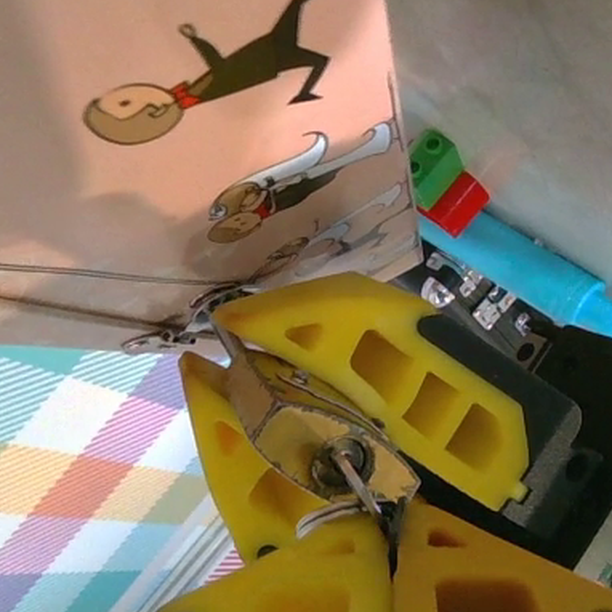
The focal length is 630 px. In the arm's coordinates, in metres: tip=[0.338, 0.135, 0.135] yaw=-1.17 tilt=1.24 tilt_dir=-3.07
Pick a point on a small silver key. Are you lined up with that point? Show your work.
Small silver key: pixel (364, 479)
Where the gripper would land, going straight down: right of the picture
Error right in the picture ~ -0.009 m
Error up in the picture ~ -0.003 m
Picture right, in the arm's axes = (cos(yaw), sin(yaw)) = (cos(-1.17), sin(-1.17)) = (0.390, -0.921)
Picture up, in the arm's axes = (-sin(yaw), cos(yaw)) = (0.921, 0.390)
Move = error right * picture right + error up * picture up = -0.009 * (0.390, -0.921) + (-0.003) * (0.921, 0.390) = (-0.006, 0.007) m
New position = tip + move = (0.338, 0.135) + (-0.006, 0.007) = (0.332, 0.142) m
Length of the move = sqrt((-0.006)**2 + 0.007**2) = 0.009 m
Lined up (within 0.02 m)? 0.009 < 0.02, so yes
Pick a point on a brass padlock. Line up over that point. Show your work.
Brass padlock: pixel (295, 438)
Where the gripper would land, going straight down: right of the picture
Error right in the picture ~ -0.022 m
Error up in the picture ~ 0.000 m
Picture right, in the arm's axes = (cos(yaw), sin(yaw)) = (cos(-1.17), sin(-1.17)) = (0.390, -0.921)
Picture up, in the arm's axes = (-sin(yaw), cos(yaw)) = (0.921, 0.390)
Move = error right * picture right + error up * picture up = -0.022 * (0.390, -0.921) + 0.000 * (0.921, 0.390) = (-0.009, 0.020) m
New position = tip + move = (0.338, 0.135) + (-0.009, 0.020) = (0.329, 0.155) m
Length of the move = sqrt((-0.009)**2 + 0.020**2) = 0.022 m
Lined up before the move (within 0.02 m)? 0.022 >= 0.02, so no
